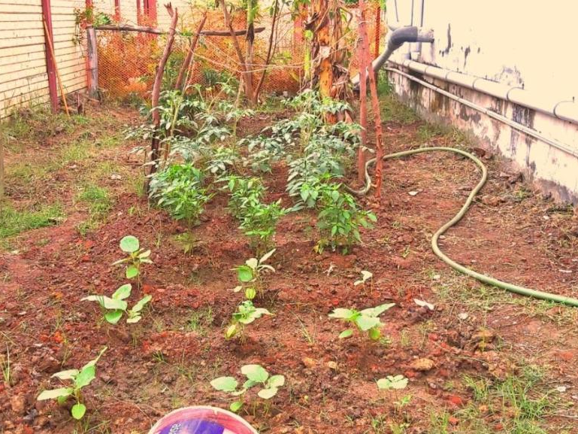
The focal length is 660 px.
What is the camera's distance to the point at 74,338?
2.86 meters

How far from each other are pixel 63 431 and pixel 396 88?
825 centimetres

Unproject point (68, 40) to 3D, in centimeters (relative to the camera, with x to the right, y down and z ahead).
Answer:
(-333, -266, 969)

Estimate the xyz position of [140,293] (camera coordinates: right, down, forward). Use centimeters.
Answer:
(-77, 40, 335)

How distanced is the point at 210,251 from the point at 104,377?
1.33 meters

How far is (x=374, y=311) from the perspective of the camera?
2669 millimetres

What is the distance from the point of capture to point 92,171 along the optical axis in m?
5.98

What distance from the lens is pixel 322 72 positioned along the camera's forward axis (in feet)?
20.9

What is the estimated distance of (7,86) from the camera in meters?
7.76

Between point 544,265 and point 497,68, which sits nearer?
point 544,265

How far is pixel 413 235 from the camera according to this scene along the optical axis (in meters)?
4.25

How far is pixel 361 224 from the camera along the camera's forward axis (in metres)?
4.04

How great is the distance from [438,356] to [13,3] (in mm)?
7286

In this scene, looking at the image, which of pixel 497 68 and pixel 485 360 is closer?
pixel 485 360

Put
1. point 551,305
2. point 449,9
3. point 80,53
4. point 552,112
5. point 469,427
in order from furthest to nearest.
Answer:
point 80,53
point 449,9
point 552,112
point 551,305
point 469,427

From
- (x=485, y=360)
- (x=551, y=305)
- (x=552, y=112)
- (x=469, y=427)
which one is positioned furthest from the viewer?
(x=552, y=112)

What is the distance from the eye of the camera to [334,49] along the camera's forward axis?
615 cm

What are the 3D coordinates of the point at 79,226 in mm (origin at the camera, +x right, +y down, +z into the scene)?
(-1431, 67, 4399)

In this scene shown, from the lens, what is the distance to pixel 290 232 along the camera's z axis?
429 centimetres

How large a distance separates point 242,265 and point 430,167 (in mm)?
2896

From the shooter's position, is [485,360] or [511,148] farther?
[511,148]

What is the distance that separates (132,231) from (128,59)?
22.7 feet

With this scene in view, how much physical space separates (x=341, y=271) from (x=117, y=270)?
4.08ft
